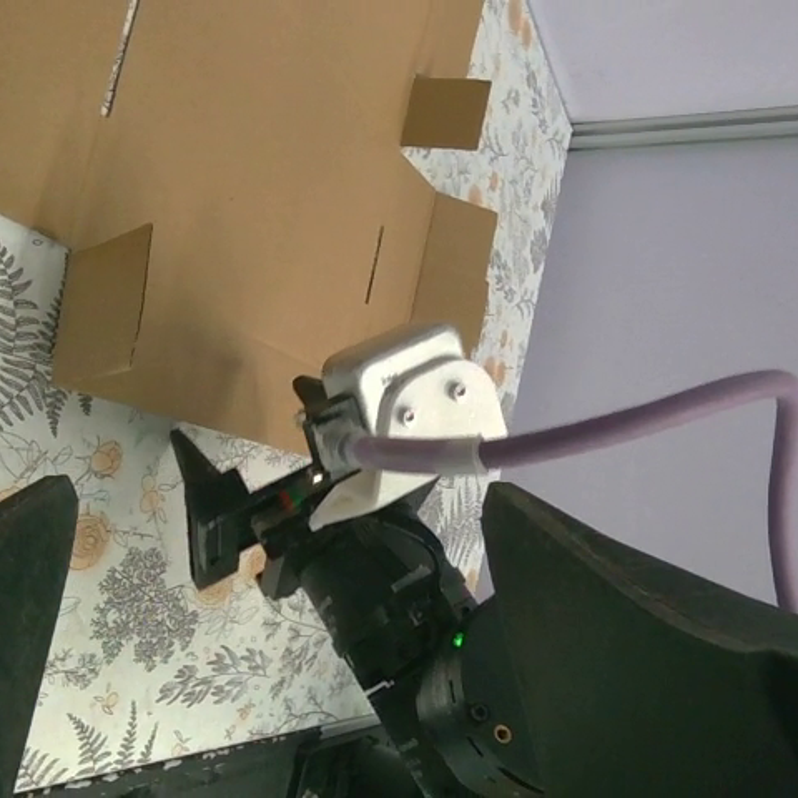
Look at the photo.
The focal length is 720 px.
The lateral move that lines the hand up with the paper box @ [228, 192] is 3.2 centimetres left.
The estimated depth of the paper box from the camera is 38.0 centimetres.
